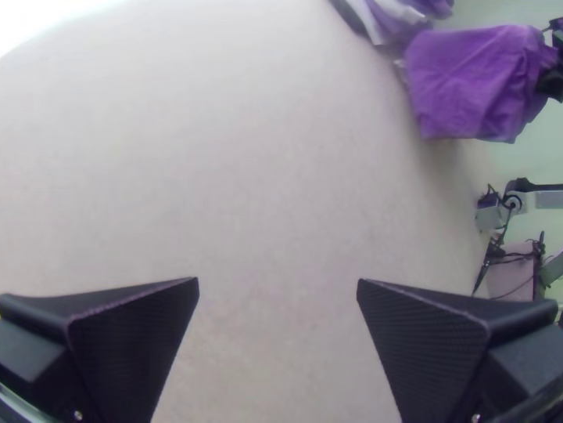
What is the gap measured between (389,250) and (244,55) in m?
0.31

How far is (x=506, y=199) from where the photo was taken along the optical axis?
0.45 m

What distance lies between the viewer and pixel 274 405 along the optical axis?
23.0 centimetres

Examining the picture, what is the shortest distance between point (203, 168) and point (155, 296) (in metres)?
0.19

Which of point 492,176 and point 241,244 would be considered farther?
point 492,176

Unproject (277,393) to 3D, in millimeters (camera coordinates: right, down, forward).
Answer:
(-3, 189, 234)

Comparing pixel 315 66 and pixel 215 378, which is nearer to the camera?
pixel 215 378

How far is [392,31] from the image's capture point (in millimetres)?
390

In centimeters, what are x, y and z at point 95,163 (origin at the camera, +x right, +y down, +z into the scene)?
(-16.7, -4.4, 19.9)

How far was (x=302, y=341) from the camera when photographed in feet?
0.85

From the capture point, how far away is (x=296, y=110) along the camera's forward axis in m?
0.31

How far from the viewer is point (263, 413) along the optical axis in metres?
0.22

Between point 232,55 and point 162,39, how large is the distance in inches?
3.49

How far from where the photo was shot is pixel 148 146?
224 mm

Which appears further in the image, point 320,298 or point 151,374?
point 320,298

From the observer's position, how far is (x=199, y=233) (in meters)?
0.23

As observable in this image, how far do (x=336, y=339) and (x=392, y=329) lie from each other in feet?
0.74
